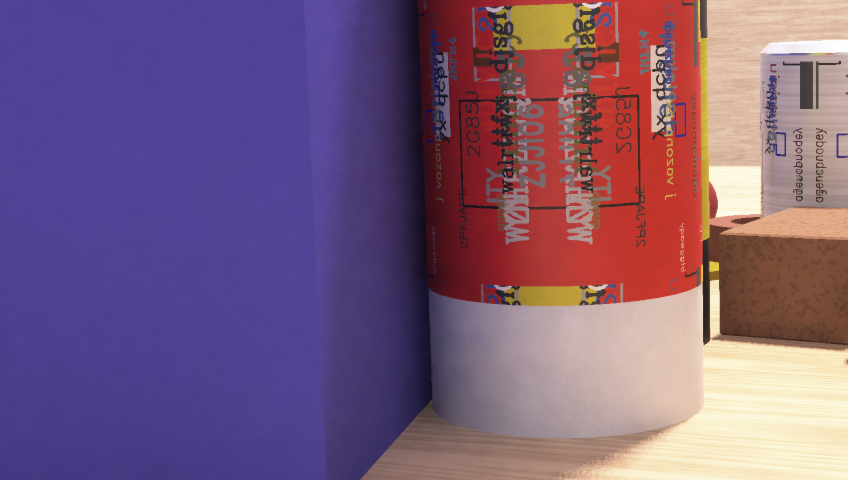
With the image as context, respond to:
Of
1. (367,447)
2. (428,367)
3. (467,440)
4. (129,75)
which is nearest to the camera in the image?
(129,75)

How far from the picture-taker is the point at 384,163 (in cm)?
43.6

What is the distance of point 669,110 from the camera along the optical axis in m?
0.440

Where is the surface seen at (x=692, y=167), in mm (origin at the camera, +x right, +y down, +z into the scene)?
(82, -22, 453)

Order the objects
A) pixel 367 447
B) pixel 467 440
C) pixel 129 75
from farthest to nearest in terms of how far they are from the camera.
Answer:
1. pixel 467 440
2. pixel 367 447
3. pixel 129 75

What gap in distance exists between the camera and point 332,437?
38.4cm

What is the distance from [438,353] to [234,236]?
0.374 ft

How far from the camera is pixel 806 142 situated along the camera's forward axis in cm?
64.7

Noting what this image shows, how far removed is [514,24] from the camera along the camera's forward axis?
1.406 ft

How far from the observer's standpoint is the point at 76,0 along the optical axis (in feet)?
1.230

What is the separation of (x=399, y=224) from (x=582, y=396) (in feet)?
0.248

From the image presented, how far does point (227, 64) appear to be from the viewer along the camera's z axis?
0.368 metres

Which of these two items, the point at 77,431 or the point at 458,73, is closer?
the point at 77,431

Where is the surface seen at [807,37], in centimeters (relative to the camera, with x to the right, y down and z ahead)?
(87.9, -46.4, 341.2)

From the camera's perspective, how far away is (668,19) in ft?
1.432

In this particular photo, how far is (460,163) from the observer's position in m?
0.446

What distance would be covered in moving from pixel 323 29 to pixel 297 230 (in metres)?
0.052

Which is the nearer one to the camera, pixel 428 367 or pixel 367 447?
pixel 367 447

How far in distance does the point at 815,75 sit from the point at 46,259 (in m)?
0.375

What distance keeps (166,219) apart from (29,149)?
41 mm

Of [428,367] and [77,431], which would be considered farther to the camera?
[428,367]

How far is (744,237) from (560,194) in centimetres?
16.0

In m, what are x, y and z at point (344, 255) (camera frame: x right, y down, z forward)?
(-0.021, 0.004, 0.395)
